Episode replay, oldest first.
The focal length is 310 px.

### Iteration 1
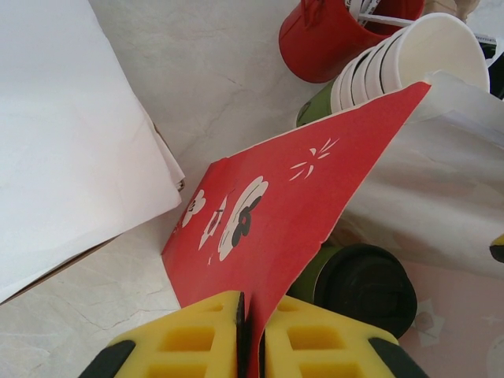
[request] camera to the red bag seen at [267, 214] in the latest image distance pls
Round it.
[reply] About 12 cm from the camera.

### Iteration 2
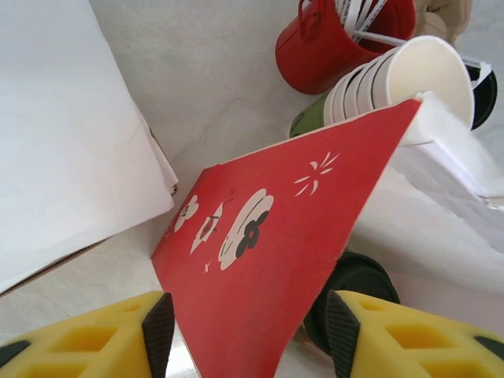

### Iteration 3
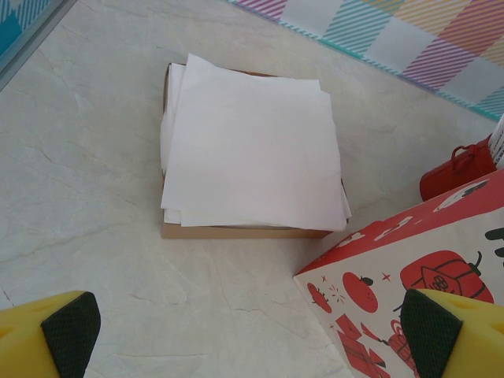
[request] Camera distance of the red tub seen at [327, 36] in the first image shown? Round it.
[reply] The camera is 29 cm from the red tub seen at [327, 36] in the first image shown.

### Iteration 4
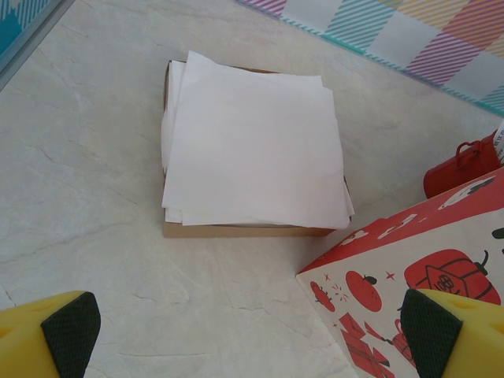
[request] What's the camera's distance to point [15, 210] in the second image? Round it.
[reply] The camera is 22 cm from point [15, 210] in the second image.

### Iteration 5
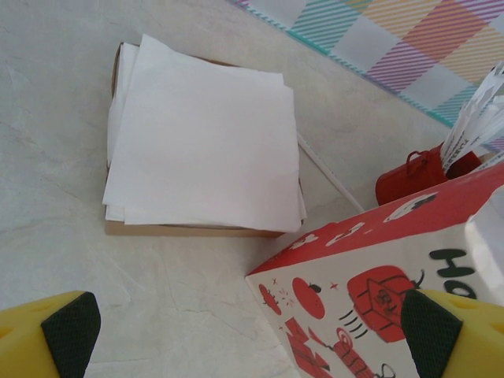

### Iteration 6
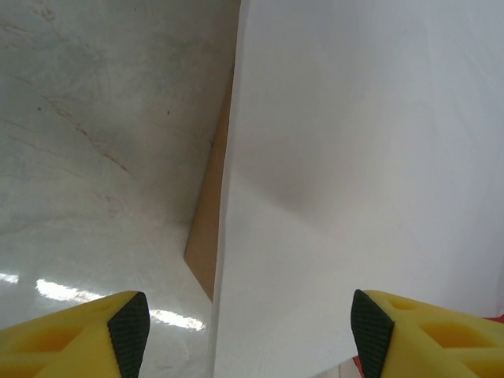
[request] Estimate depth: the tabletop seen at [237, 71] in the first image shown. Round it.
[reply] Around 35 cm.
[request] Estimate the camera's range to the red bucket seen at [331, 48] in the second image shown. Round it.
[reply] The depth is 29 cm.
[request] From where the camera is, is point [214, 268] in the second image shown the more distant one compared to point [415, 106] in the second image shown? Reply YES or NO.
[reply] YES.
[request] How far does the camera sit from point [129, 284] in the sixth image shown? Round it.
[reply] Roughly 15 cm.
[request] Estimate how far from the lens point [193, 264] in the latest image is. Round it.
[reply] 15 cm from the camera.
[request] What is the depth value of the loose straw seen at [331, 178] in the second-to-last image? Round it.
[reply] I'd say 46 cm.
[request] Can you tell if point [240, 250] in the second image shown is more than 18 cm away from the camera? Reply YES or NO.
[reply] NO.
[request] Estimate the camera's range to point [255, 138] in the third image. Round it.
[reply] Roughly 36 cm.
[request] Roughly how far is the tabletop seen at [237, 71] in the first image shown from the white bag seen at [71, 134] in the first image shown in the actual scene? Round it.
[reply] Around 19 cm.
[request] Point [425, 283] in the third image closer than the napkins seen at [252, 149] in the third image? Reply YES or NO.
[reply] YES.
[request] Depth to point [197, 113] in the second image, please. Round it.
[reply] I'd say 34 cm.
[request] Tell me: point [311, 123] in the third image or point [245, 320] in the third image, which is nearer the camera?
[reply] Point [245, 320] in the third image, I think.
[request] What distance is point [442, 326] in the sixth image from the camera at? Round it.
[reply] It's 7 cm away.
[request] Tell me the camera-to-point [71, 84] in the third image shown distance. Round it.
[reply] I'd say 39 cm.
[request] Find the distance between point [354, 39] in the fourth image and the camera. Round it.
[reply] 57 cm, roughly.
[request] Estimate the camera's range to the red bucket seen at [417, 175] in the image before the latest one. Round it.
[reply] Maybe 42 cm.
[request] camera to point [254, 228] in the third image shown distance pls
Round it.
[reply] 33 cm or so.
